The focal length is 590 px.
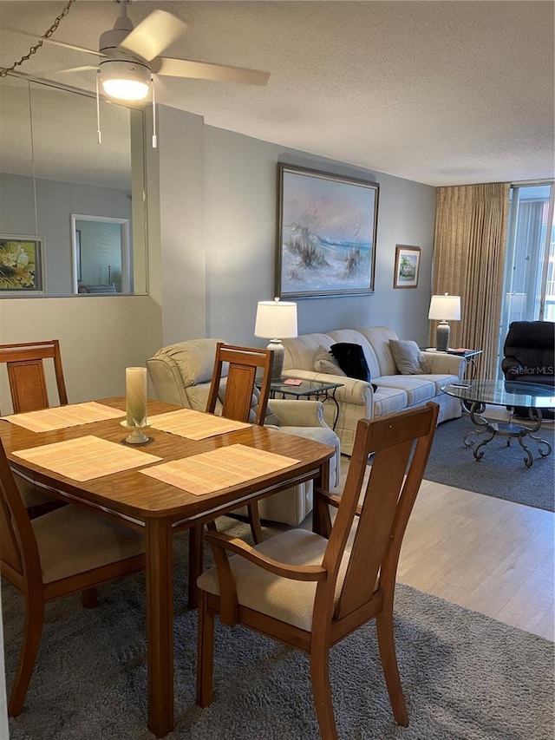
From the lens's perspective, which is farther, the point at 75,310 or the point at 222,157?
the point at 222,157

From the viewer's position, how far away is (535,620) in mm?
2479

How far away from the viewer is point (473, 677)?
6.89 feet

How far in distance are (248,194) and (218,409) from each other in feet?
7.16

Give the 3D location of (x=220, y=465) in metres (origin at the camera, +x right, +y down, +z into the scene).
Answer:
(-0.19, 0.32, 2.02)

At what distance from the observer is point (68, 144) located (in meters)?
3.70

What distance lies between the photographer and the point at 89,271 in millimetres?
3879

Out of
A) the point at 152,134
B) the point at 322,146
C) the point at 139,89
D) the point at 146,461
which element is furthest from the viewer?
the point at 322,146

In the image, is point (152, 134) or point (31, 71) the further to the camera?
point (152, 134)

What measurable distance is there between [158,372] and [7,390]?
0.91 m

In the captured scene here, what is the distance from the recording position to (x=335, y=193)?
223 inches

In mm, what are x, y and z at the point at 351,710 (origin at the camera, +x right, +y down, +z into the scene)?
(239, 1095, 1917)

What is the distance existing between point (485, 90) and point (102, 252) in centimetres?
256

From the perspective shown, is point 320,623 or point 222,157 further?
point 222,157

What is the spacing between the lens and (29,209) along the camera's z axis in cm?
351

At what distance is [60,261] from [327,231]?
8.92ft

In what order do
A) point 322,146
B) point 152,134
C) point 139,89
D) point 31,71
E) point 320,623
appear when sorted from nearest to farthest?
point 320,623
point 139,89
point 31,71
point 152,134
point 322,146

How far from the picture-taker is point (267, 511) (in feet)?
10.7

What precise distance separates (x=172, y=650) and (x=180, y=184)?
3.22 meters

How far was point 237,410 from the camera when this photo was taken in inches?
116

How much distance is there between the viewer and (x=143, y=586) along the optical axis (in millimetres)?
2604

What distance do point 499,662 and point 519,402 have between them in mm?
2541

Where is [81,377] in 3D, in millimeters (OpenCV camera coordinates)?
(-1300, 52, 3938)
